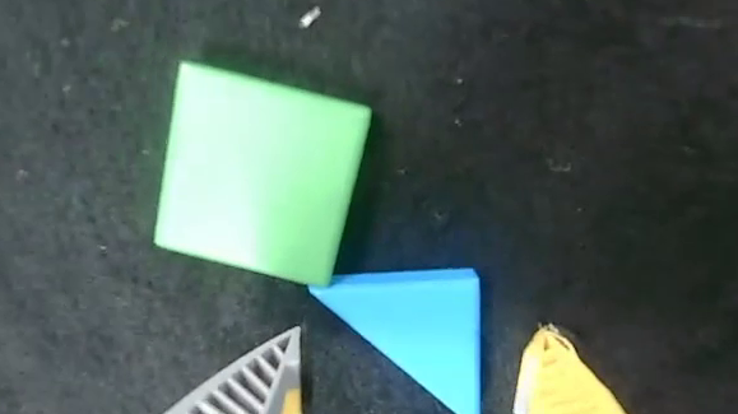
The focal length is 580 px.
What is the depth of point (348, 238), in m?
0.119
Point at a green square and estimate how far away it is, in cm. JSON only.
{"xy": [263, 171], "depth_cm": 10.5}
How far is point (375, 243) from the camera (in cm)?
11.9
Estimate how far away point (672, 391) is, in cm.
12.7
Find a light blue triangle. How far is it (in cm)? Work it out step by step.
Pixel: (421, 324)
Endpoints: (393, 359), (469, 267)
Size in the image = √((469 - 393)² + (359 - 267)²) = 119 px
Physical size ≈ 2.4 cm
Distance = focal length · physical size / size in the image = 580 · 2.4 / 119 = 11.7 cm
